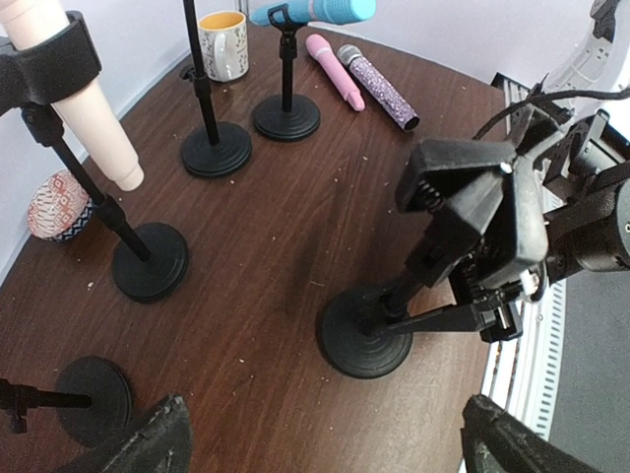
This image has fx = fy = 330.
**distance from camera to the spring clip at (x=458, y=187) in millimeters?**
128 millimetres

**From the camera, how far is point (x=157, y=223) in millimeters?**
407 millimetres

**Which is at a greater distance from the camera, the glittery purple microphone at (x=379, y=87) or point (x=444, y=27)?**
point (x=444, y=27)

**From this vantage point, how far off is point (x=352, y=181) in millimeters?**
481 millimetres

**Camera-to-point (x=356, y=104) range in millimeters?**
537 millimetres

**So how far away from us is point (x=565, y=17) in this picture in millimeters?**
481 millimetres

